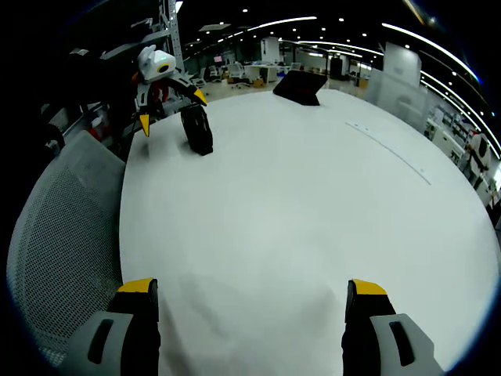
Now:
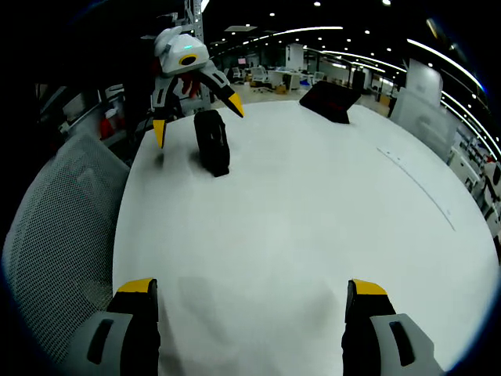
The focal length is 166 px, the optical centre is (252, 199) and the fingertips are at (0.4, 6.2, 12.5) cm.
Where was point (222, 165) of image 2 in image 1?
[207, 145]
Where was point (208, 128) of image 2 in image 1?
[193, 116]
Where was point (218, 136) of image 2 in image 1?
[201, 122]
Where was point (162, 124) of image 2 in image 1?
[147, 118]
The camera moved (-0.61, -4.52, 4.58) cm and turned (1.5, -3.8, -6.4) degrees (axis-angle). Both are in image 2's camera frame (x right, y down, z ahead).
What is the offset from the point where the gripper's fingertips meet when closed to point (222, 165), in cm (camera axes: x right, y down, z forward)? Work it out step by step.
Match in image 1: (207, 145)
Lens distortion: too large to triangulate
Estimated depth ~ 24.9 cm
Right of the camera = (x - centre x) * depth / focal length = (222 - 252) * 24.9 / 166 = -4.5 cm
Down from the camera = (y - centre y) * depth / focal length = (165 - 199) * 24.9 / 166 = -5.1 cm
From the fingertips = (right, down, depth) - fingertips = (-4.5, -5.1, 24.9) - (0.4, 6.2, 12.5) = (-4.9, -11.3, 12.4) cm
Is that point where the fingertips would close? no
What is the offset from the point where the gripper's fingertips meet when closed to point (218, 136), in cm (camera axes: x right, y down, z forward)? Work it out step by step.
Match in image 1: (201, 122)
Lens distortion: too large to triangulate
Estimated depth ~ 23.3 cm
Right of the camera ~ -5.1 cm
Down from the camera ~ -9.5 cm
From the fingertips = (right, down, depth) - fingertips = (-5.1, -9.5, 23.3) - (0.4, 6.2, 12.5) = (-5.5, -15.7, 10.8) cm
Is that point where the fingertips would close? no
